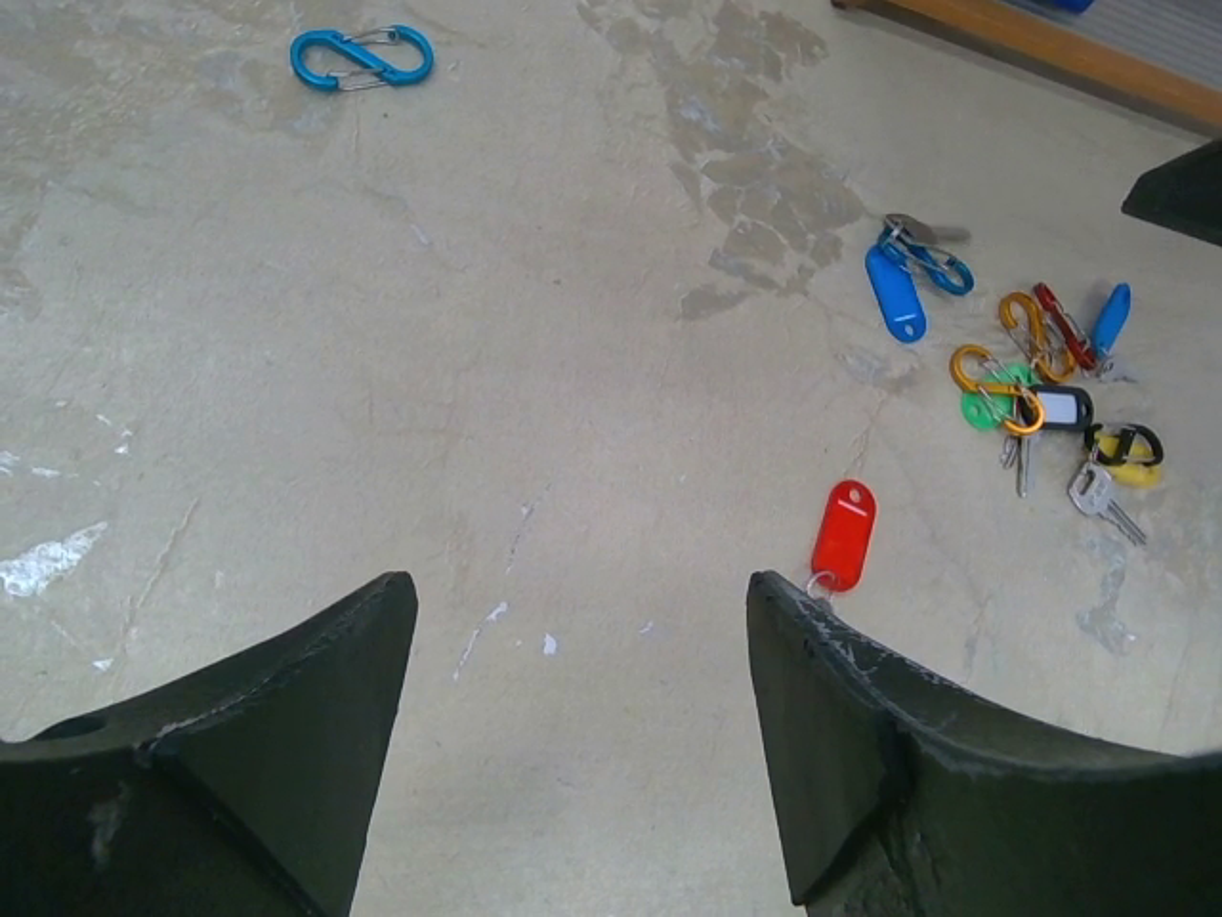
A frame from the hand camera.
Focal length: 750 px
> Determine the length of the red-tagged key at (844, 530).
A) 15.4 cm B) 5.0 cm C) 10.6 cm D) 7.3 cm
B
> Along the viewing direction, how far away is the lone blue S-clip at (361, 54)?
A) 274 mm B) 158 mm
A
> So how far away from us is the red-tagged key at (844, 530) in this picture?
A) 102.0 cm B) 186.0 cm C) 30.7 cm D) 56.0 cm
C
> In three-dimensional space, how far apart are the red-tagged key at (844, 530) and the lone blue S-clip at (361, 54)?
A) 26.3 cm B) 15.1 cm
A
